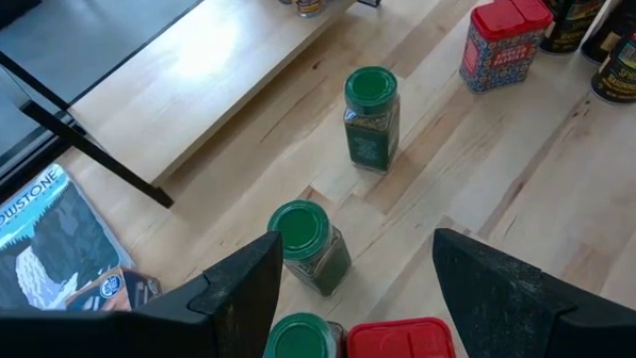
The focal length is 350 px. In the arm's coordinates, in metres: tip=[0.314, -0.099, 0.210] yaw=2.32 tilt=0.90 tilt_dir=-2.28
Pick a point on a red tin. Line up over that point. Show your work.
Red tin: at (405, 348)
Going straight down, the gripper lands at: (367, 321)
Error right in the picture ≈ 0.023 m
Error up in the picture ≈ -0.017 m
Picture right, in the arm's axes = (cos(yaw), sin(yaw)) = (cos(2.32), sin(2.32)) = (-0.681, 0.732)
Picture up, in the arm's axes = (-sin(yaw), cos(yaw)) = (-0.732, -0.681)
Move = error right · picture right + error up · picture up = 0.023 · (-0.681, 0.732) + (-0.017) · (-0.732, -0.681) = (-0.003, 0.028) m
Goal = tip + move = (0.314, -0.099) + (-0.003, 0.028) = (0.311, -0.071) m
Distance to move = √((-0.003)² + 0.028²) = 0.028 m
Lined up to begin with (within 0.02 m)? 0.028 ≥ 0.02, so no
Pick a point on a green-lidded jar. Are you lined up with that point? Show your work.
Green-lidded jar: at (299, 348)
Going straight down, the gripper lands at: (367, 321)
Error right in the picture ≈ -0.040 m
Error up in the picture ≈ -0.018 m
Picture right, in the arm's axes = (cos(yaw), sin(yaw)) = (cos(2.32), sin(2.32)) = (-0.681, 0.732)
Picture up, in the arm's axes = (-sin(yaw), cos(yaw)) = (-0.732, -0.681)
Move = error right · picture right + error up · picture up = -0.040 · (-0.681, 0.732) + (-0.018) · (-0.732, -0.681) = (0.040, -0.017) m
Goal = tip + move = (0.314, -0.099) + (0.040, -0.017) = (0.354, -0.116) m
Distance to move = √(0.040² + (-0.017)²) = 0.043 m
Lined up (within 0.02 m)? 0.043 ≥ 0.02, so no
